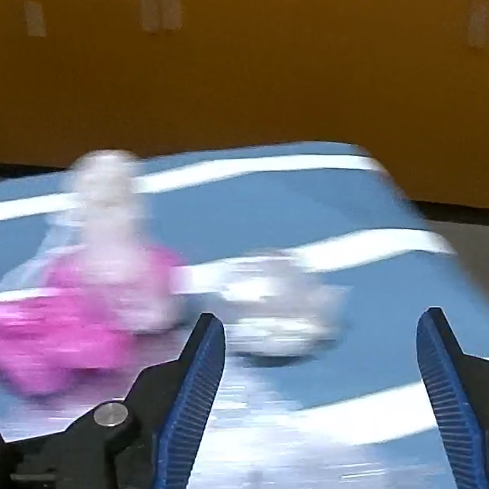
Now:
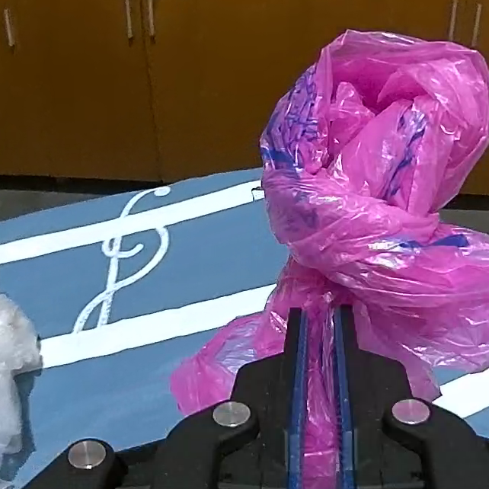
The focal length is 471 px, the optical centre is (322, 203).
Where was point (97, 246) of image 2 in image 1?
[53, 215]
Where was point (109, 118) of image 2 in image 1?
[128, 112]
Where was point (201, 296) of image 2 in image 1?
hidden
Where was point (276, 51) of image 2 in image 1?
[294, 50]
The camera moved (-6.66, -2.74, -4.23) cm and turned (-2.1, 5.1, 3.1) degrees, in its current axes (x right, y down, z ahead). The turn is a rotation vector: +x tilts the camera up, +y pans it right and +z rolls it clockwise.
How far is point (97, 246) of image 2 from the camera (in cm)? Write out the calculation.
Same point in image 1: (53, 215)
Lens distortion: too large to triangulate
Depth ≈ 38.5 cm
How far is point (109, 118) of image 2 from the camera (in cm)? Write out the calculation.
Same point in image 1: (128, 112)
Lens distortion: too large to triangulate
Depth ≈ 115.0 cm
